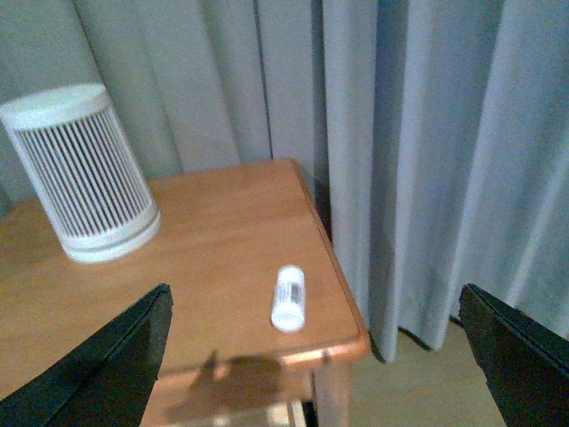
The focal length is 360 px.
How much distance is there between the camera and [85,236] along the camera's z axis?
43.4 cm

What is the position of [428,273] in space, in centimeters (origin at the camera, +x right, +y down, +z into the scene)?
(30.9, 12.0, 76.1)

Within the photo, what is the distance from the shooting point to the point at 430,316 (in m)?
0.805

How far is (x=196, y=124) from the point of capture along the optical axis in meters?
0.581

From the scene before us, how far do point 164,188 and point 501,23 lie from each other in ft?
1.807

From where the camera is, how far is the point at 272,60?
0.535 metres

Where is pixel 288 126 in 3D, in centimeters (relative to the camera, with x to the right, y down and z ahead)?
(0.6, -15.3, 59.6)

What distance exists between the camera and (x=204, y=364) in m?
0.308

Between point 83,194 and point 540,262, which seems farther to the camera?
point 540,262

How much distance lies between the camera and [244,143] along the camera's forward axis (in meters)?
0.626

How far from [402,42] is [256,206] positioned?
1.003 ft

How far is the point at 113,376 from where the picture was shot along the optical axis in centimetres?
7.3

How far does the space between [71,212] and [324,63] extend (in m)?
0.384

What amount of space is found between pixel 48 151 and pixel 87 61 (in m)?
0.205

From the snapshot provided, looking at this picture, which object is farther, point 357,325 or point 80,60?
point 80,60

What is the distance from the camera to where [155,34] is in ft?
1.633

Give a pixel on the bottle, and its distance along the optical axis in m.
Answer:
(288,297), 0.323 m

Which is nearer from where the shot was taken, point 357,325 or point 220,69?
point 357,325
